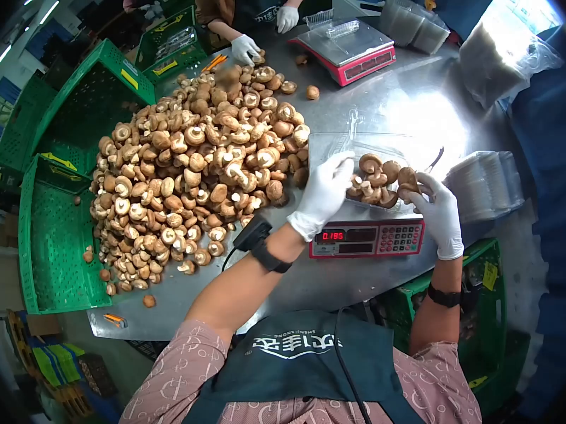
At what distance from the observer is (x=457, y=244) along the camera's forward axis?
0.894ft

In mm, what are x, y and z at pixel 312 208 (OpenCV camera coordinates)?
(42, -5, 317)

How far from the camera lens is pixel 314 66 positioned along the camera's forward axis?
67.5 centimetres

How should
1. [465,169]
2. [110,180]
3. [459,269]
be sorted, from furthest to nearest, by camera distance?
[110,180], [465,169], [459,269]

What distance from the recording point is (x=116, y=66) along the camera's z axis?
47.7 centimetres

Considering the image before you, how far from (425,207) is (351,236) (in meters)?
0.21

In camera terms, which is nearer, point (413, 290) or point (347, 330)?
point (347, 330)

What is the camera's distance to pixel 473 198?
0.38 meters

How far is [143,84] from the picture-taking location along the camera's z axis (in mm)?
683

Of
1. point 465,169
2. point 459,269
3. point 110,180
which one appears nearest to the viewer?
point 459,269

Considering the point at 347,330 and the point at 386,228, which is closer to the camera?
the point at 347,330

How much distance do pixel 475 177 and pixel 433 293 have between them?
305 millimetres

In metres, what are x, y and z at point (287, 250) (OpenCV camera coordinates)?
(0.006, 0.057, 0.321)

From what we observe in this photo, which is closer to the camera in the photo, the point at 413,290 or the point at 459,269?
the point at 459,269

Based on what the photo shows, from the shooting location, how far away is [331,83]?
658 millimetres

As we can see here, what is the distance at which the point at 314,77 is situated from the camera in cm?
67.1

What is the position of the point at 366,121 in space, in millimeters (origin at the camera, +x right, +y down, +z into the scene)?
(260, -281, 600)

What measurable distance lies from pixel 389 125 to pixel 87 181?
1.27 metres

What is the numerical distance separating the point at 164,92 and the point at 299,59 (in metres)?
0.62

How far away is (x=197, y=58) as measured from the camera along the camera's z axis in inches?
29.32

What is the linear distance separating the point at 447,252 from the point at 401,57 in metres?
0.83

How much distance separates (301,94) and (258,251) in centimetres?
58.5

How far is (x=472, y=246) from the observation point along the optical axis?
0.48 metres
